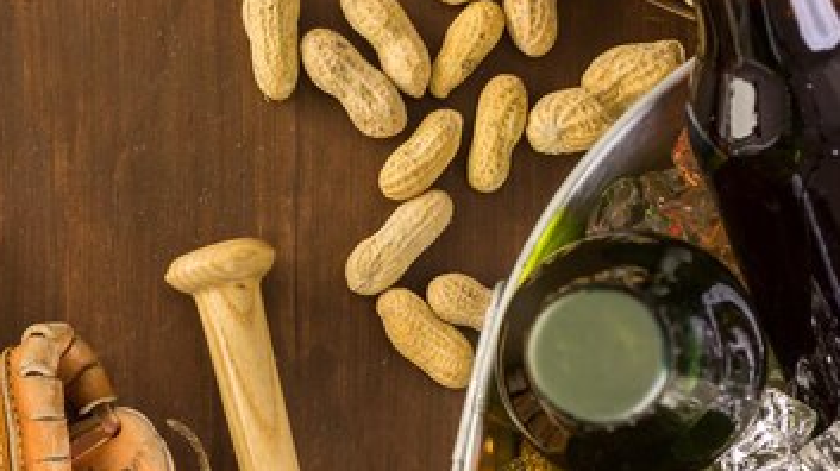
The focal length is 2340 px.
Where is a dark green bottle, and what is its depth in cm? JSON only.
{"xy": [631, 360], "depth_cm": 51.5}
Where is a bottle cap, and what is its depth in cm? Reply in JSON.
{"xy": [598, 355], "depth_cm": 51.4}
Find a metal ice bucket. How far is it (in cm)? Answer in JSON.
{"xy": [510, 467], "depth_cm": 68.0}
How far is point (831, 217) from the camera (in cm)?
58.3
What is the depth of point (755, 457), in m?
0.596
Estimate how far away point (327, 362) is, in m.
0.834
